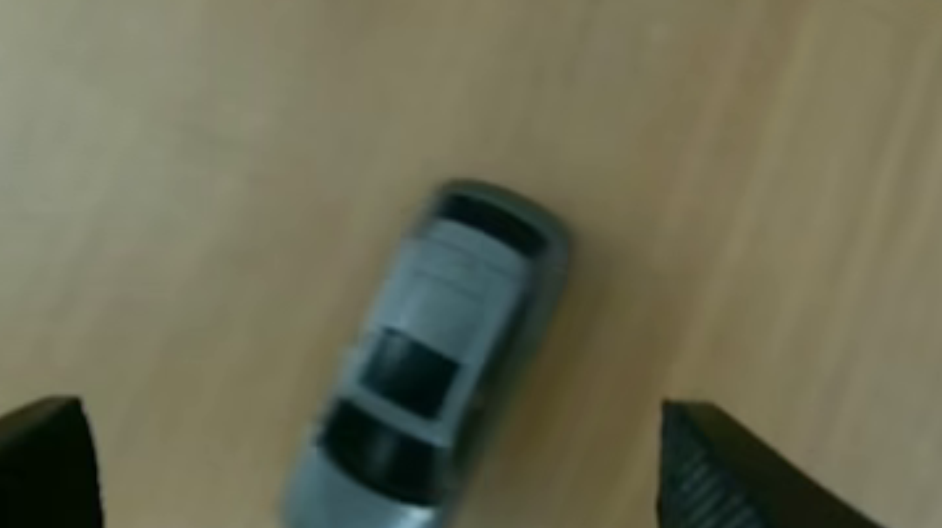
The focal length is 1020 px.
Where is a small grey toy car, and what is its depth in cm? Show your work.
Pixel: (464, 309)
Opposite edges: (349, 350), (495, 421)
Span in the image = sqrt((495 - 349)**2 + (421 - 350)**2) = 162 px
Actual span ~ 2.5 cm
Depth = focal length * actual span / span in the image = 1020 * 2.5 / 162 = 15.7 cm
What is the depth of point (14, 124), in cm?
18.6
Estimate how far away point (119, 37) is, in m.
0.186
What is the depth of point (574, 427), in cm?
16.9
